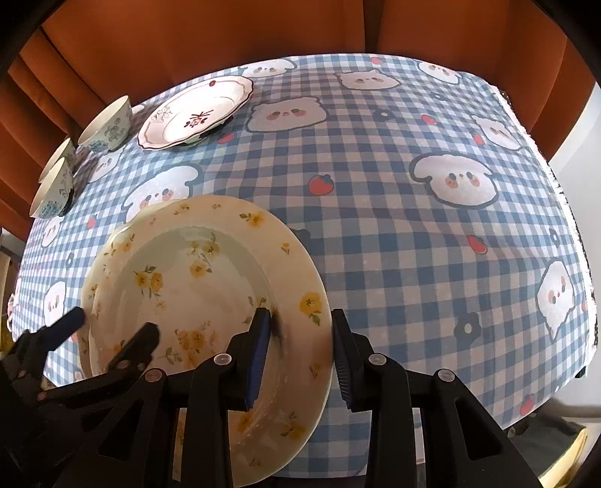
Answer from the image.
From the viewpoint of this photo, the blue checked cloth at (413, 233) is 6.7 in away.
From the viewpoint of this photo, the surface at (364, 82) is 10.8 in away.
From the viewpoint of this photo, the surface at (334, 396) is 5.5 in away.
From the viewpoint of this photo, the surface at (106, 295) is 5.0 in away.
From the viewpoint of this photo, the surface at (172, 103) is 10.5 in away.
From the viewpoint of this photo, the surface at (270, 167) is 8.5 in away.
